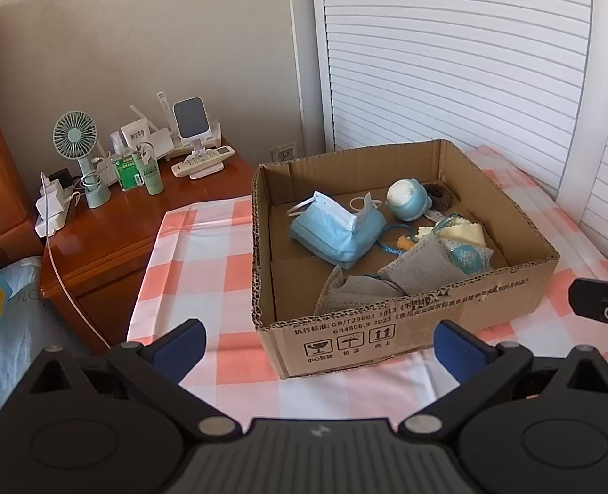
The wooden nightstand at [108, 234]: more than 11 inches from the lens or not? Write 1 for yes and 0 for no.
1
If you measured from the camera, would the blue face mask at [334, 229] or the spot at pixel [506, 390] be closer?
the spot at pixel [506, 390]
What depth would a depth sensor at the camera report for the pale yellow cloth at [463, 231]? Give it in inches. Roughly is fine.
approximately 13 inches
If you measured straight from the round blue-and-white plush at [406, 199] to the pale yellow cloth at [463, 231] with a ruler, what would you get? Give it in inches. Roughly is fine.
approximately 3 inches
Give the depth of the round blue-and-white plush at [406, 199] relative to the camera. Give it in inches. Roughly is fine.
approximately 14 inches
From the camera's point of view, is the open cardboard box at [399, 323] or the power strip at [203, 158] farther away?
the power strip
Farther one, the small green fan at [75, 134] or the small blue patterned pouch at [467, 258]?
the small green fan
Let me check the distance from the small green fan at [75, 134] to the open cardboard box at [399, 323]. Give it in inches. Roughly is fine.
approximately 27 inches
